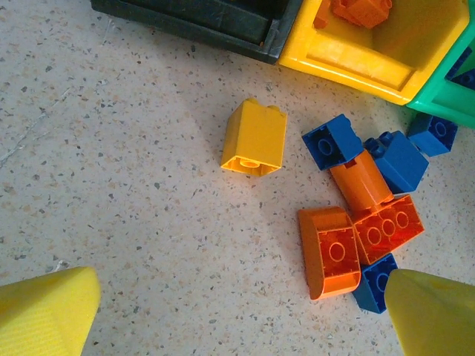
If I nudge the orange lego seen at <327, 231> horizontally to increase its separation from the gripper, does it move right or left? right
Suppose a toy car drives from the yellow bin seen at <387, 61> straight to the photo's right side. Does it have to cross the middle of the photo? no
